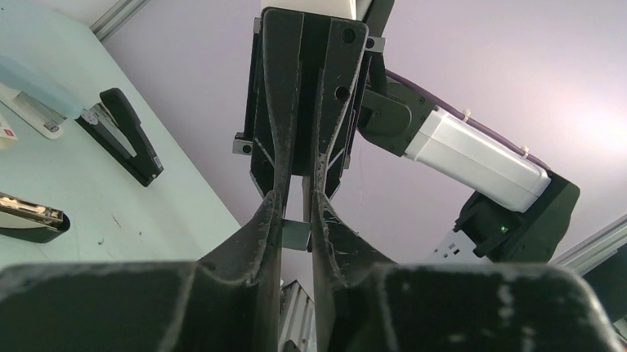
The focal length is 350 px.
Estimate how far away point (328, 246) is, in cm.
8.7
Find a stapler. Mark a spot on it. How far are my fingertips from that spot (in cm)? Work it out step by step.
Where the fingertips would meet: pixel (297, 199), depth ≈ 14.9 cm
Stapler: pixel (6, 215), depth ≈ 29.9 cm
Ahead = object depth - fingertip depth = 29.9 - 14.9 = 15.0 cm
Right of the fingertips ≈ -25.1 cm
Down from the fingertips ≈ 3.2 cm
Straight-line distance = sqrt(ahead^2 + right^2 + down^2) = sqrt(15.0^2 + (-25.1)^2 + 3.2^2) = 29.4 cm
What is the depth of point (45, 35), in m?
0.59
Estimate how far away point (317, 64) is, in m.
0.20
